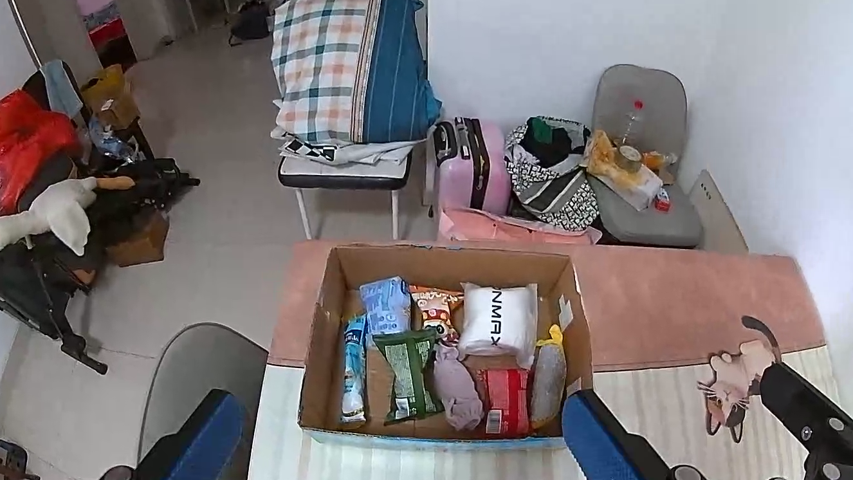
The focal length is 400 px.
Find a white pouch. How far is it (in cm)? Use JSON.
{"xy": [498, 325], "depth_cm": 50.1}
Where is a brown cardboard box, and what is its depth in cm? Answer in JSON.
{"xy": [145, 247], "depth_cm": 152.1}
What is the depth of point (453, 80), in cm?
117.0
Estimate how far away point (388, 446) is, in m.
0.441
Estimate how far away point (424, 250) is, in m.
0.524
